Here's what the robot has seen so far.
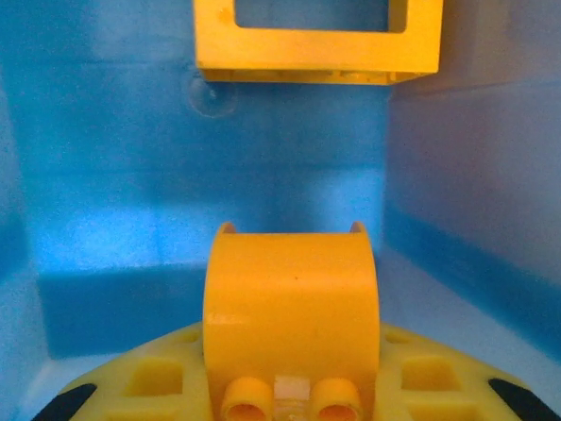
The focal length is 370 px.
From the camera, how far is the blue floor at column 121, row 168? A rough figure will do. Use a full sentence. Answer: The camera sees the blue floor at column 121, row 168 at a depth of 5 in.
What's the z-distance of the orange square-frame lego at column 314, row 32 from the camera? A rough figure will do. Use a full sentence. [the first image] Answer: The scene depth at the orange square-frame lego at column 314, row 32 is 4 in.
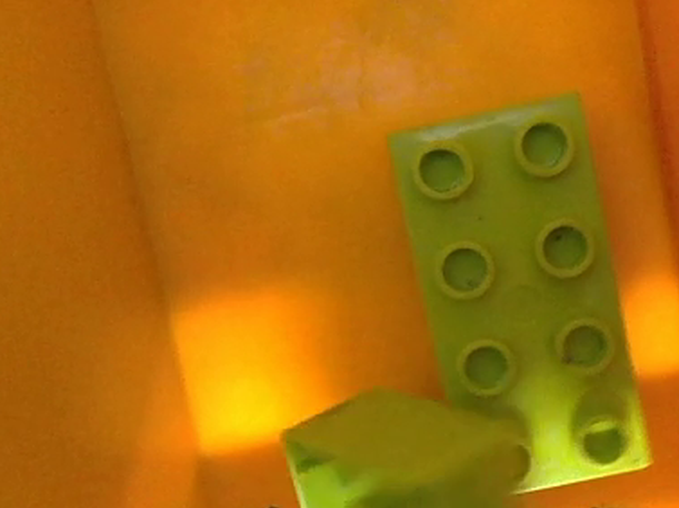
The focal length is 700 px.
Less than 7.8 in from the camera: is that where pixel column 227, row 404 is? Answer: yes
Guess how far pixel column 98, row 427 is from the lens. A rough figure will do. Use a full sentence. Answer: Measured from the camera, pixel column 98, row 427 is 4 in away.
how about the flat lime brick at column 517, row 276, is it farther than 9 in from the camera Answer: no
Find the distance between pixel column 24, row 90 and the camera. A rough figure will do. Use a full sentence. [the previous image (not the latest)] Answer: The range from the camera to pixel column 24, row 90 is 4 in.
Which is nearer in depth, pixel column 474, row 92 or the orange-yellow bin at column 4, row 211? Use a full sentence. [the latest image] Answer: From the camera's viewpoint, the closer of pixel column 474, row 92 and the orange-yellow bin at column 4, row 211 is the orange-yellow bin at column 4, row 211.
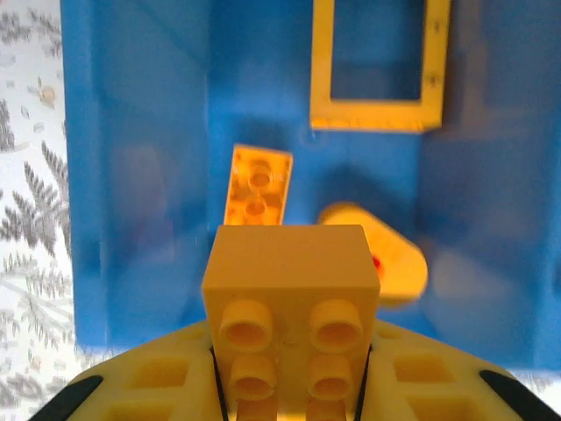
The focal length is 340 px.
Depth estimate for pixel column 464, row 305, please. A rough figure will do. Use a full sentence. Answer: From the viewpoint of this photo, pixel column 464, row 305 is 6 in away.
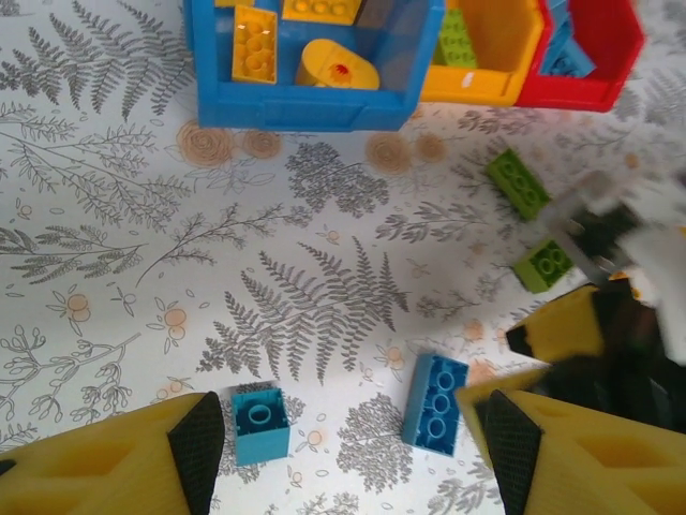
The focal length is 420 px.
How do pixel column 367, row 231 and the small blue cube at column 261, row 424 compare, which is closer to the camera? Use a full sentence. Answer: Comparing how far pixel column 367, row 231 and the small blue cube at column 261, row 424 are from the camera, the nearer is the small blue cube at column 261, row 424.
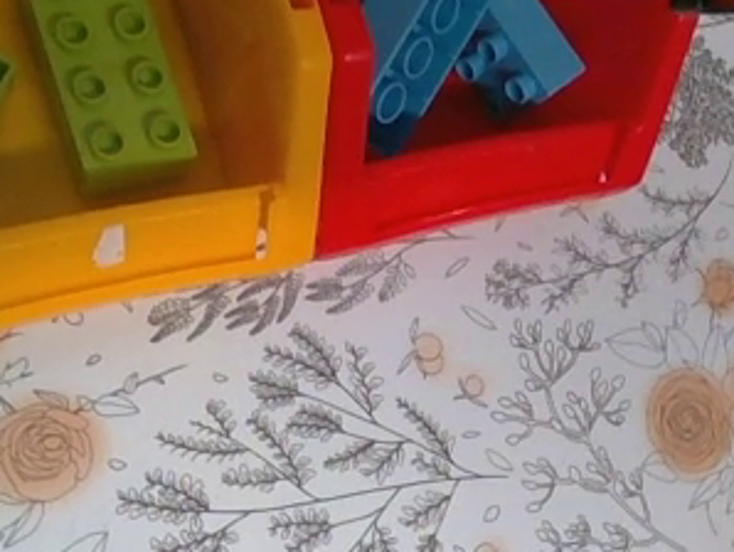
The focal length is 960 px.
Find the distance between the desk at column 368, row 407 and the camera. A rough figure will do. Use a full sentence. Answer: The distance from the camera to the desk at column 368, row 407 comes out to 12 in.
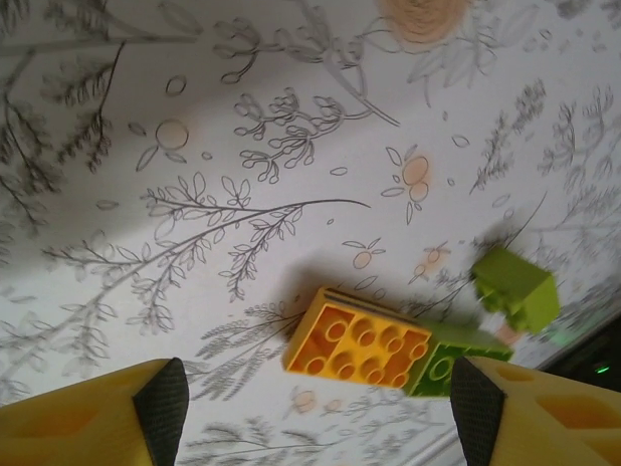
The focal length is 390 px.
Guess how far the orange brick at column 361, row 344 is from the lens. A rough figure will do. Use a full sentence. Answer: The orange brick at column 361, row 344 lies at roughly 6 in from the camera.
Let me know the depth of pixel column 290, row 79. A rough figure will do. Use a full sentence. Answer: Along the camera's viewing axis, pixel column 290, row 79 is 5 in out.
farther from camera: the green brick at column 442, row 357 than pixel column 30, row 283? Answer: yes
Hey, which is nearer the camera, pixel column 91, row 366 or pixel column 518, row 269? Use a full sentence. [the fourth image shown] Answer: Of the two, pixel column 91, row 366 and pixel column 518, row 269, the one nearest the camera is pixel column 91, row 366.
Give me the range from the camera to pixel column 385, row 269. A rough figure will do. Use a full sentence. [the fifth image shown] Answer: Pixel column 385, row 269 lies at roughly 12 in from the camera.
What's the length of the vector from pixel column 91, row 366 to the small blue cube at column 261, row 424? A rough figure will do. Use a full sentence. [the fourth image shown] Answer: Measured point to point, pixel column 91, row 366 and the small blue cube at column 261, row 424 are 4 in apart.
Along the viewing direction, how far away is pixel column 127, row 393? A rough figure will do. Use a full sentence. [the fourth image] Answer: Pixel column 127, row 393 appears at a camera distance of 10 in.
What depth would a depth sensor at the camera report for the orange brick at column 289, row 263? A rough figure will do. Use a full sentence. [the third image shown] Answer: The scene depth at the orange brick at column 289, row 263 is 3 in.
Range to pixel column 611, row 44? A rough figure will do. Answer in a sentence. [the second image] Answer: The distance from the camera to pixel column 611, row 44 comes out to 5 in.
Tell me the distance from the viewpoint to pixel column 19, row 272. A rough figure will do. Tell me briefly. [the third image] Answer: The depth of pixel column 19, row 272 is 9 in.
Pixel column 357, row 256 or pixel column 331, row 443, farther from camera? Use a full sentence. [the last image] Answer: Of pixel column 357, row 256 and pixel column 331, row 443, the camera is farther from pixel column 331, row 443.
